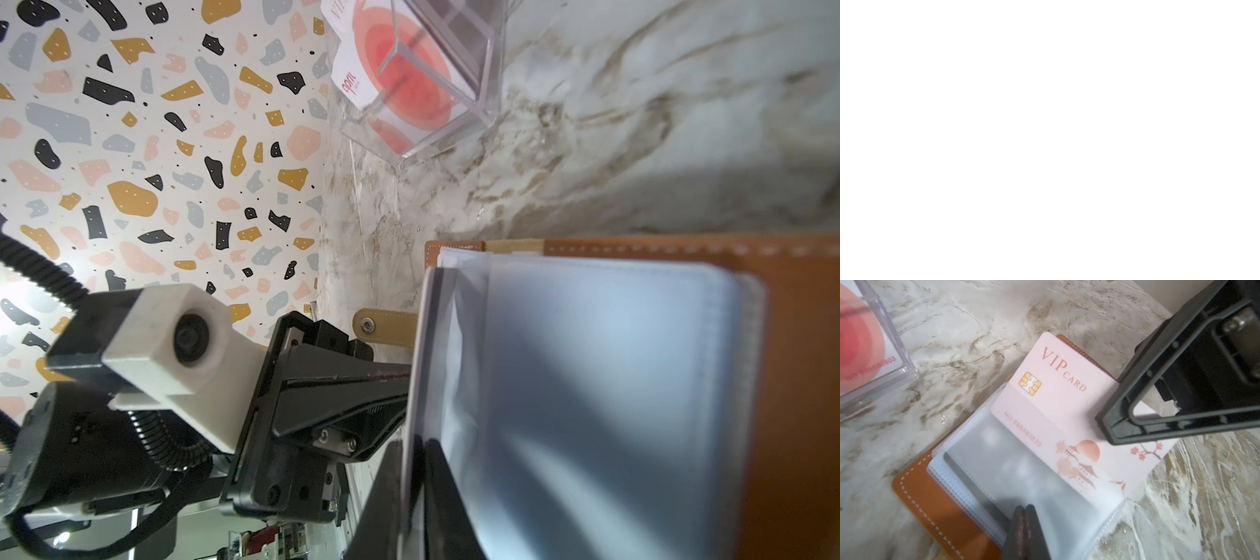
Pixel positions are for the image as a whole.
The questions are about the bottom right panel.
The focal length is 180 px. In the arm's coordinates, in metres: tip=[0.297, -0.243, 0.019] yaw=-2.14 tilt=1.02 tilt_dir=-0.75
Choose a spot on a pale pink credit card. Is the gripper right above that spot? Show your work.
Pale pink credit card: pixel (1060, 401)
Going straight down, the gripper lands at: (1016, 521)
Gap right in the image ≈ 0.012 m
Gap up in the image ≈ 0.050 m
Image right, in the arm's axes = (cos(yaw), sin(yaw)) = (cos(-2.14), sin(-2.14)) = (-0.539, -0.842)
Image up, in the arm's axes = (-sin(yaw), cos(yaw)) = (0.842, -0.539)
Move = gap right × image right + gap up × image up = 0.012 × (-0.539, -0.842) + 0.050 × (0.842, -0.539) = (0.036, -0.037) m
Target = tip + move = (0.297, -0.243) + (0.036, -0.037) = (0.333, -0.280) m
Length of the move = √(0.036² + (-0.037)²) = 0.052 m
Lined up (within 0.02 m)? 0.052 ≥ 0.02, so no
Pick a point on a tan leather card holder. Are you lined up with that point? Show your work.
Tan leather card holder: pixel (925, 496)
Going straight down, the gripper lands at: (1016, 521)
Gap right in the image ≈ -0.049 m
Gap up in the image ≈ 0.010 m
Image right, in the arm's axes = (cos(yaw), sin(yaw)) = (cos(-2.14), sin(-2.14)) = (-0.539, -0.842)
Image up, in the arm's axes = (-sin(yaw), cos(yaw)) = (0.842, -0.539)
Move = gap right × image right + gap up × image up = -0.049 × (-0.539, -0.842) + 0.010 × (0.842, -0.539) = (0.035, 0.036) m
Target = tip + move = (0.297, -0.243) + (0.035, 0.036) = (0.332, -0.207) m
Length of the move = √(0.035² + 0.036²) = 0.050 m
Lined up (within 0.02 m)? 0.050 ≥ 0.02, so no
